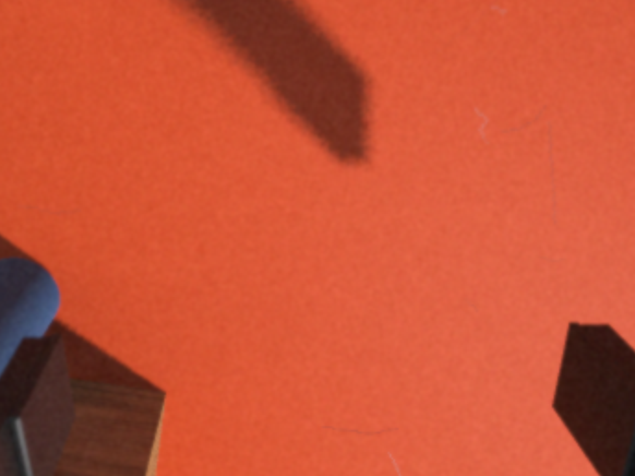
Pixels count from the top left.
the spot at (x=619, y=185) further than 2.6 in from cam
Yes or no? Yes.
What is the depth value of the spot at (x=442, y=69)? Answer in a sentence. Along the camera's viewing axis, the spot at (x=442, y=69) is 5.1 in out.
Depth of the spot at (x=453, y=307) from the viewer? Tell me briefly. The scene depth at the spot at (x=453, y=307) is 6.1 in.
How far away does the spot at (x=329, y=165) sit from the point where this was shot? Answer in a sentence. Along the camera's viewing axis, the spot at (x=329, y=165) is 5.4 in out.
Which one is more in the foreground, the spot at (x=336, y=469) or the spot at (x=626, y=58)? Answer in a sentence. In the depth comparison of the spot at (x=336, y=469) and the spot at (x=626, y=58), the closer one is the spot at (x=626, y=58).
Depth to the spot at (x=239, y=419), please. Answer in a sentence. The distance between the lens and the spot at (x=239, y=419) is 6.5 in.
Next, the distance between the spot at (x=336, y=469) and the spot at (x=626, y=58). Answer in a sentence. Going straight from the spot at (x=336, y=469) to the spot at (x=626, y=58) covers 5.3 in.
